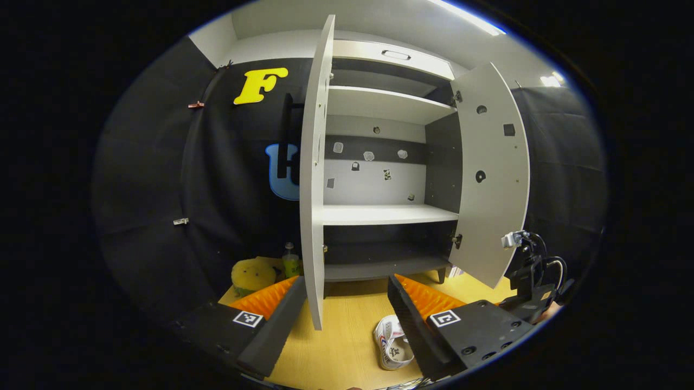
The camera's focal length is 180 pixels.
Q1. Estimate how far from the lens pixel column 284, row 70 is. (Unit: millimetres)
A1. approximately 696 mm

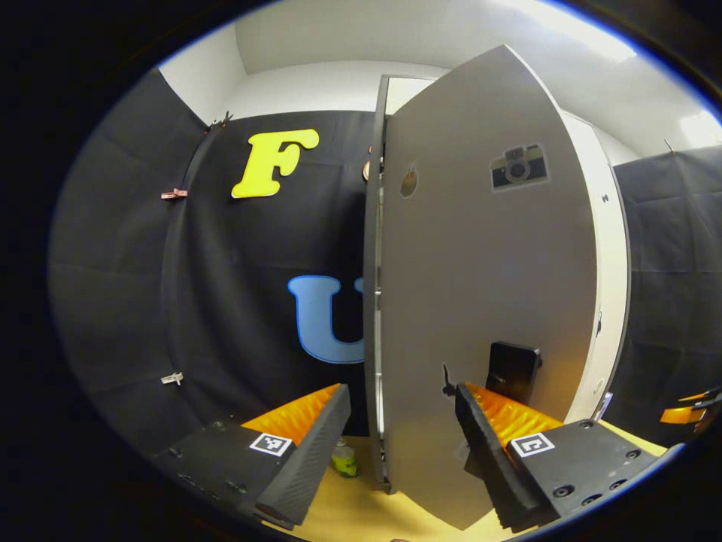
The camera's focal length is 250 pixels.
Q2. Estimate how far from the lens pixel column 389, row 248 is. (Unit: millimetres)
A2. approximately 297 mm

